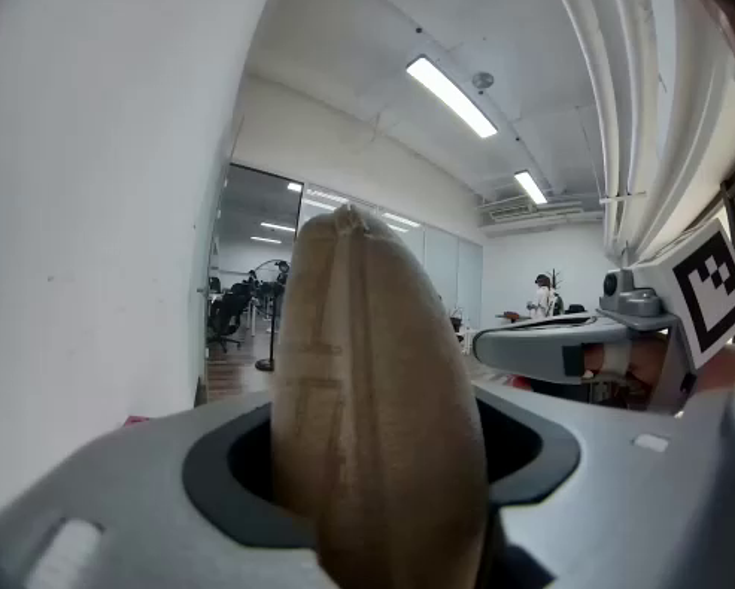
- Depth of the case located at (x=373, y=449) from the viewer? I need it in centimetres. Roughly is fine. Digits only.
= 6
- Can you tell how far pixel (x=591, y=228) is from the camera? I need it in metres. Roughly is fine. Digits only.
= 3.37
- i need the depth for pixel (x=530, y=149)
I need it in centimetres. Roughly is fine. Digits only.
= 261
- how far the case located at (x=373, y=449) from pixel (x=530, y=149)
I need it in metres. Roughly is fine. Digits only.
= 4.28
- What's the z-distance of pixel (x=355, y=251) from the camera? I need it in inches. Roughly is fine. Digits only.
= 3
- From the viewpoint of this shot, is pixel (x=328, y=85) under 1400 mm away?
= no
